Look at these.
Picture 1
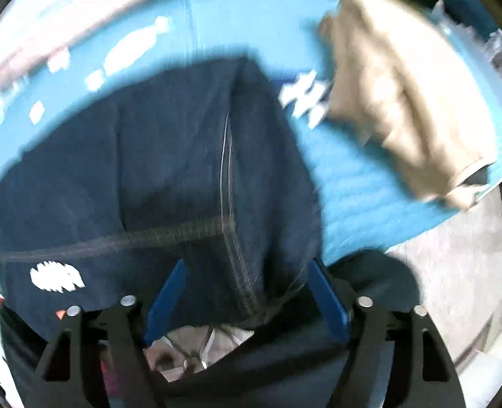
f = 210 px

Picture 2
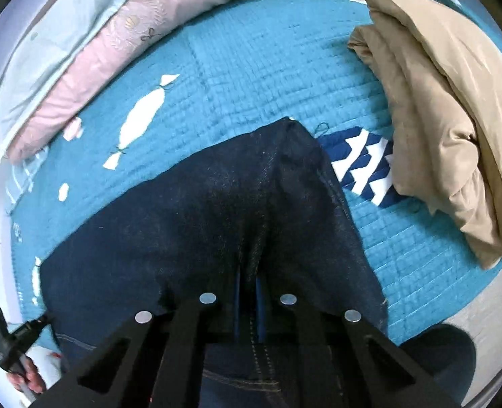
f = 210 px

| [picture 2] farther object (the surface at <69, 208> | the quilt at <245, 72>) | the surface at <69, 208> |
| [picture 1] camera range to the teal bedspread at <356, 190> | 18.0 cm |
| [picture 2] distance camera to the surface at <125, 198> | 19.4 cm |
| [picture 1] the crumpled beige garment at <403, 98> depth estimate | 13.1 cm |
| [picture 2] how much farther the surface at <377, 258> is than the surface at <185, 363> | 9.2 cm |
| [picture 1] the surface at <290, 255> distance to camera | 15.9 cm |
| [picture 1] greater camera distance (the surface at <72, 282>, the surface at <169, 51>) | the surface at <169, 51> |
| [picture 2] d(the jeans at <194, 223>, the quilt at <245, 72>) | 18.1 cm |
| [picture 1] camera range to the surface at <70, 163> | 17.8 cm |
